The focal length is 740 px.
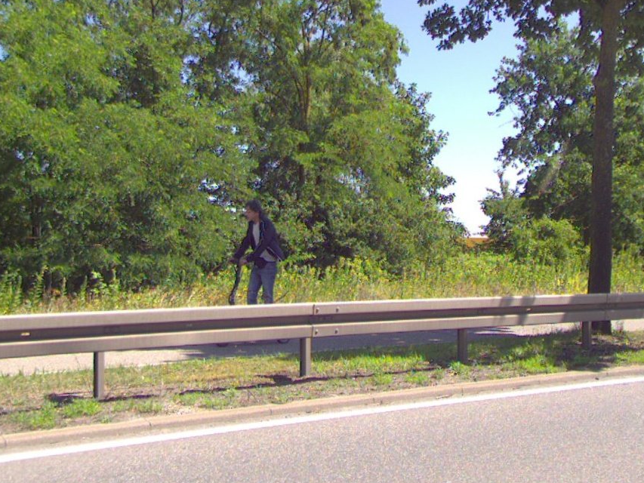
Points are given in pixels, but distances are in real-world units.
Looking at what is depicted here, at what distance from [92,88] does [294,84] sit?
9.97 m

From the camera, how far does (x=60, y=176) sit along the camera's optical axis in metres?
15.7

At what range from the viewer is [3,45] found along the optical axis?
15.8 m

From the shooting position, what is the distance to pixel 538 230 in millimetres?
24140

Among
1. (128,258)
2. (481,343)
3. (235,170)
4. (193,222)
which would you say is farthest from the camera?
(235,170)

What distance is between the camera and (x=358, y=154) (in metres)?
23.6

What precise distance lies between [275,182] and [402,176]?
8.05 meters

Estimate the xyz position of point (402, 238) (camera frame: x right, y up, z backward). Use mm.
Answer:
(2341, 83, -22307)

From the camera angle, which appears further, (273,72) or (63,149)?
(273,72)

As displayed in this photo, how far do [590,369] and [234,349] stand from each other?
12.8 ft

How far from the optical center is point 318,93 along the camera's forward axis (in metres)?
26.5

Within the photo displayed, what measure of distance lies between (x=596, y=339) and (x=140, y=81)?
42.9 ft

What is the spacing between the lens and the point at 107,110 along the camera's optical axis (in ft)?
51.7

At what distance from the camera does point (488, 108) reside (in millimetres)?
32245

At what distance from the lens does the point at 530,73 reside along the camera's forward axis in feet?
103

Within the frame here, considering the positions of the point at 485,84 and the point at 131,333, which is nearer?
the point at 131,333

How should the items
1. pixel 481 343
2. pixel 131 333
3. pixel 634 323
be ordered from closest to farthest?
pixel 131 333 → pixel 481 343 → pixel 634 323

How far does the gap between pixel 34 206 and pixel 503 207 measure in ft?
106

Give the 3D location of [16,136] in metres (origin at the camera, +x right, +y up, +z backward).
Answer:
(-6.29, 2.07, -14.91)

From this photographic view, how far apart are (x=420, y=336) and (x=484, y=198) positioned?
3395 cm

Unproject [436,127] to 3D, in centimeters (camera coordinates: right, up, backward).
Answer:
(461, 451, -3069)

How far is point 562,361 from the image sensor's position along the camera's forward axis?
814cm

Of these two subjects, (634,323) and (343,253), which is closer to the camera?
(634,323)
